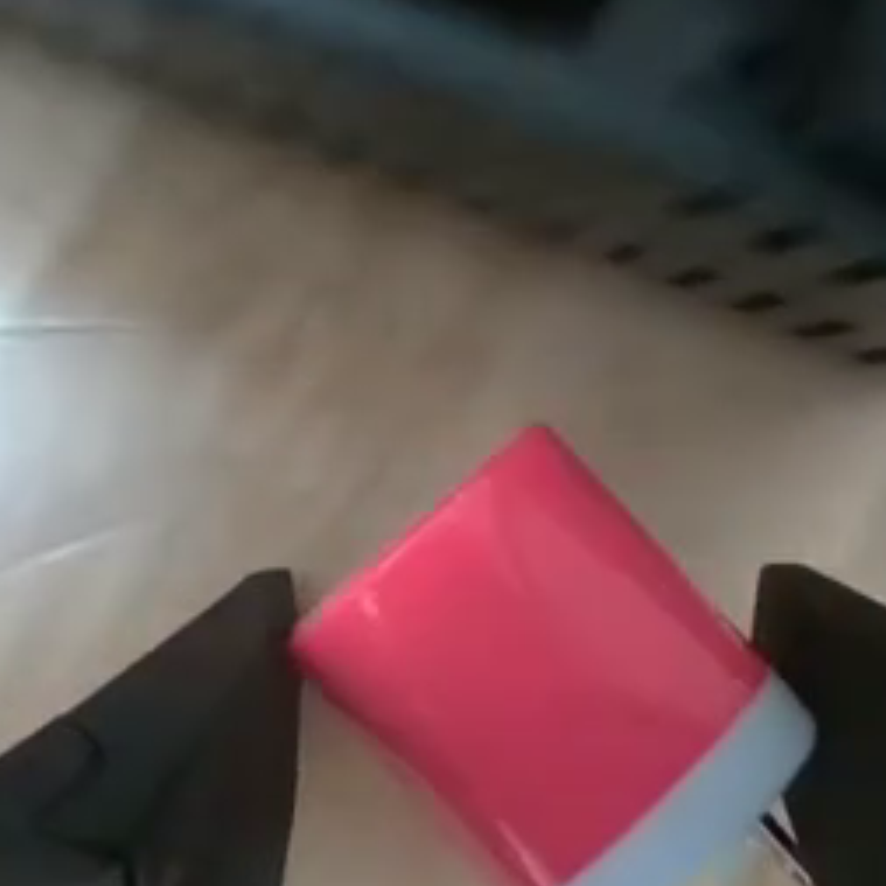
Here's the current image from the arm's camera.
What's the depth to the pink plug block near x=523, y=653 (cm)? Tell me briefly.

From the viewpoint of this photo, the pink plug block near x=523, y=653 is 8.7 centimeters away.

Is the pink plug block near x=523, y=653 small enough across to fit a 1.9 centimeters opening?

Nope

